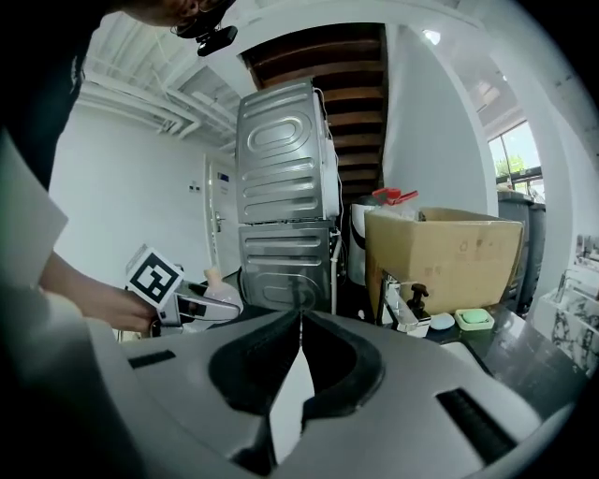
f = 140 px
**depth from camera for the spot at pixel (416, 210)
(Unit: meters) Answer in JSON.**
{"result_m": 0.483}

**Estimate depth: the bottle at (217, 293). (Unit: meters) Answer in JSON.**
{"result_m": 0.236}

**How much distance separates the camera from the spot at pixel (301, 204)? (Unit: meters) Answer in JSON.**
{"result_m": 0.639}

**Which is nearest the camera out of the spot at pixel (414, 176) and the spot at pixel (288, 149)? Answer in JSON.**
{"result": "spot at pixel (288, 149)"}

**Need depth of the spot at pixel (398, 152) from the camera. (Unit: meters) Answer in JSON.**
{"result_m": 1.298}

